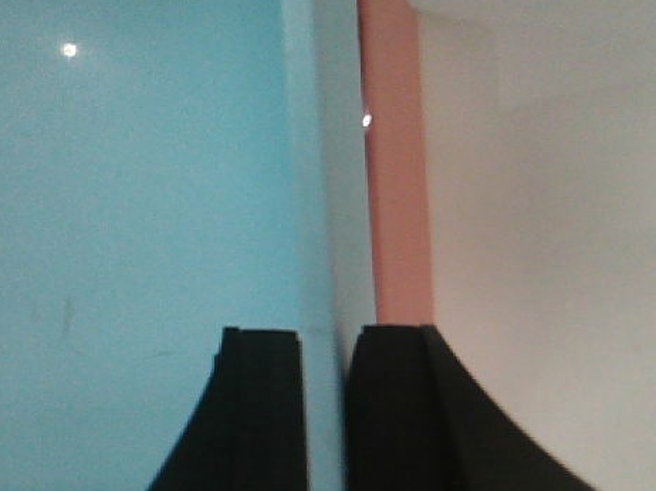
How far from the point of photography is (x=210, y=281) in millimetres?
216

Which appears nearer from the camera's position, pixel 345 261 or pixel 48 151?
pixel 345 261

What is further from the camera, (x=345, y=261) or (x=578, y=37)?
(x=578, y=37)

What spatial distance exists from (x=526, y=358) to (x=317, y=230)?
0.272m

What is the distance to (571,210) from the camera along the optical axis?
35.4cm

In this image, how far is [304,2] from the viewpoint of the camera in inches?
4.42

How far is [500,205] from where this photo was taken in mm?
369

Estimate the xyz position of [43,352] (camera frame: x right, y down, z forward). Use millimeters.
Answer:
(-88, 33, 226)

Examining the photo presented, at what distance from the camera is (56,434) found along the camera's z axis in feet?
0.755

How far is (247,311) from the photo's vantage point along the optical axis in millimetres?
218

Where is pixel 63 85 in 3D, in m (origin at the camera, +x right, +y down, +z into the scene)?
(-0.083, -0.050, 0.220)

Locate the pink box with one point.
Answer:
(395, 179)

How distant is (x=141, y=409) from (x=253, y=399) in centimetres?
14.2

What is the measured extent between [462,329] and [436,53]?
0.152 m

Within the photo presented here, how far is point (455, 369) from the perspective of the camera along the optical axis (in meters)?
0.101

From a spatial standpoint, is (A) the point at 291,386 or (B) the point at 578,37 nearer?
(A) the point at 291,386

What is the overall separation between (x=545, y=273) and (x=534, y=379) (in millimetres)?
53

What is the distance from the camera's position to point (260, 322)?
22.2 cm
